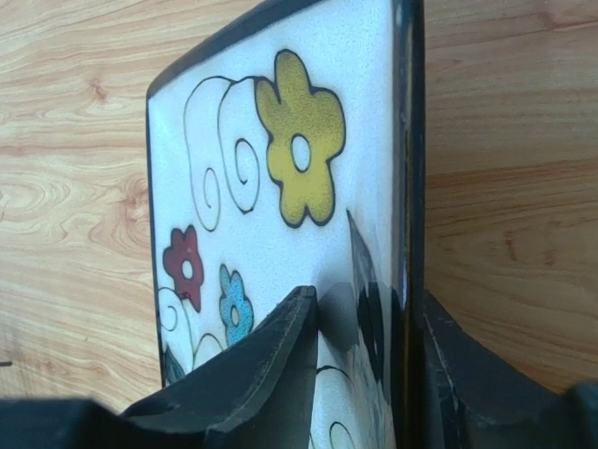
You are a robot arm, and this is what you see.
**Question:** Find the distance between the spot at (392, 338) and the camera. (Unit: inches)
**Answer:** 4.5 inches

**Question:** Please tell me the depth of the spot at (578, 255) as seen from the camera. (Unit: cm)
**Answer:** 15.5 centimeters

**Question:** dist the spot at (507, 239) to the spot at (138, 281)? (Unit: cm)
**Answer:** 20.7 centimeters

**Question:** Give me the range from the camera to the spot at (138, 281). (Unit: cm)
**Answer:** 31.0 centimeters

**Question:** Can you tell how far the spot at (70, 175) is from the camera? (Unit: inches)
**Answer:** 13.7 inches

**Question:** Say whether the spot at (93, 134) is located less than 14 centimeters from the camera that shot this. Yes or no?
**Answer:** No

